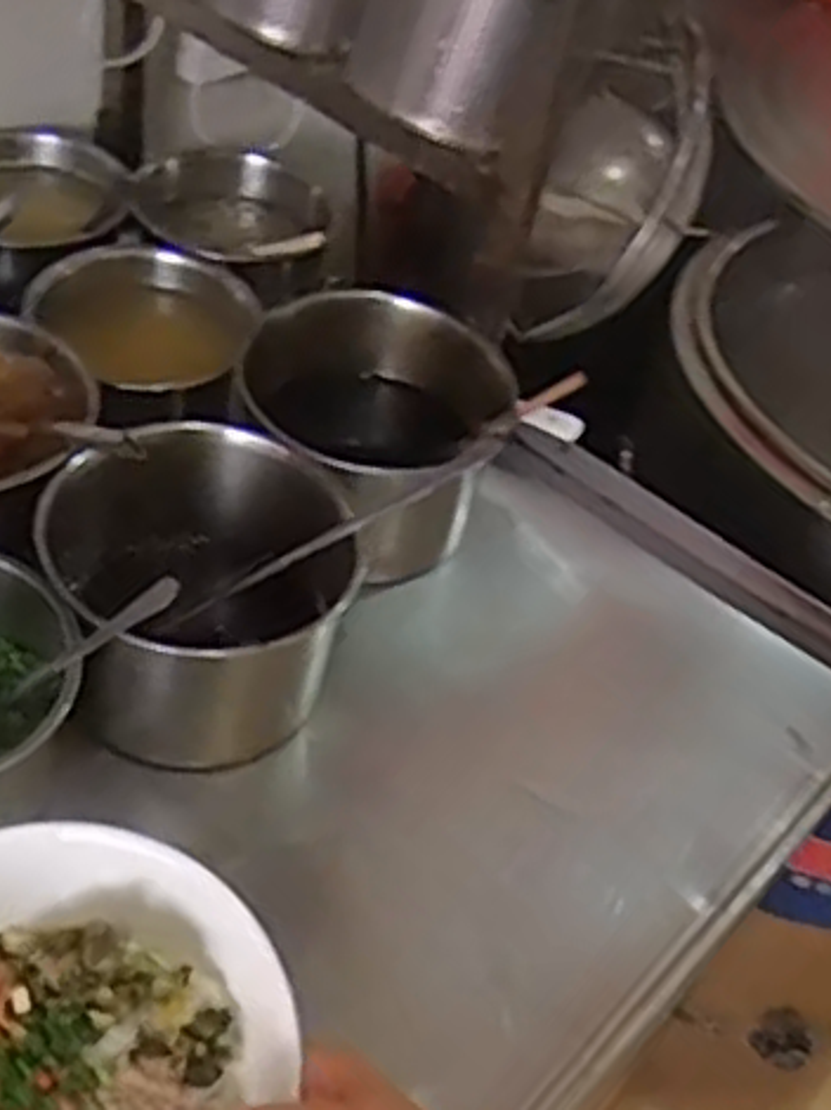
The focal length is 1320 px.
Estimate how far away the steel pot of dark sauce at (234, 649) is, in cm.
66.8
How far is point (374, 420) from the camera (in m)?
0.70
